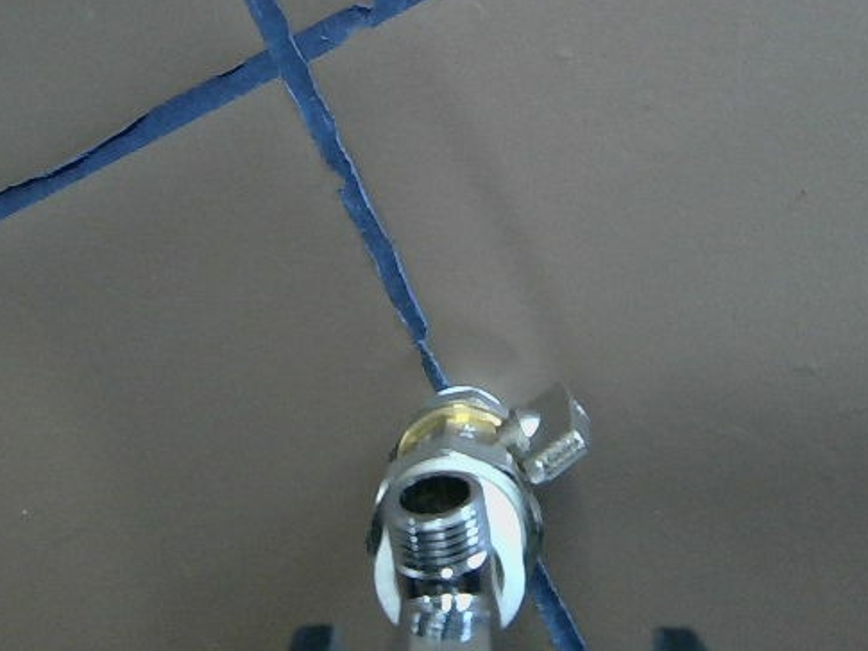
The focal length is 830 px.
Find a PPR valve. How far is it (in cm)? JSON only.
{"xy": [459, 521], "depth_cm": 17.5}
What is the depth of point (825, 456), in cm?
26.6
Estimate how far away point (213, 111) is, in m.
0.279
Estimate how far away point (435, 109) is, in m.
0.272
